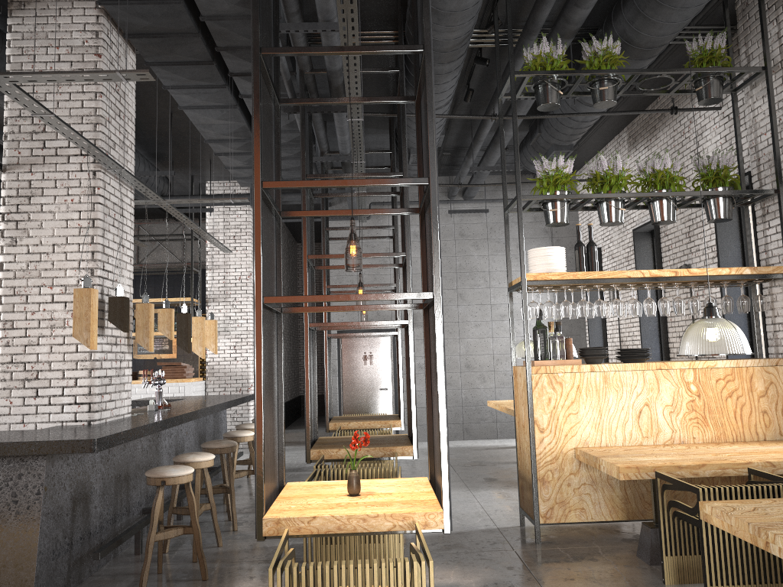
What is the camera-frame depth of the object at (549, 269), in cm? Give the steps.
Opposite edges: (527, 269), (566, 268)
True span parallel to the image plane ≈ 34.9 cm
Apparent span = √((566 − 527)² + (269 − 268)²) = 39 px
Focal length ≈ 680 px
Depth = focal length × true span / apparent span = 680 × 34.9 / 39 = 608.5 cm
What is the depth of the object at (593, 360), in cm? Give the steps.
Opposite edges: (582, 360), (608, 360)
True span parallel to the image plane ≈ 23.4 cm
Apparent span = 608 − 582 = 26 px
Depth = focal length × true span / apparent span = 680 × 23.4 / 26 = 612.0 cm
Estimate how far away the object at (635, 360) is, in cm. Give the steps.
Opposite edges: (617, 360), (650, 360)
True span parallel to the image plane ≈ 28.5 cm
Apparent span = 650 − 617 = 33 px
Depth = focal length × true span / apparent span = 680 × 28.5 / 33 = 587.3 cm
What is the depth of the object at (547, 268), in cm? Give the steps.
Opposite edges: (527, 268), (566, 267)
True span parallel to the image plane ≈ 35.3 cm
Apparent span = √((566 − 527)² + (268 − 267)²) = 39 px
Depth = focal length × true span / apparent span = 680 × 35.3 / 39 = 615.5 cm
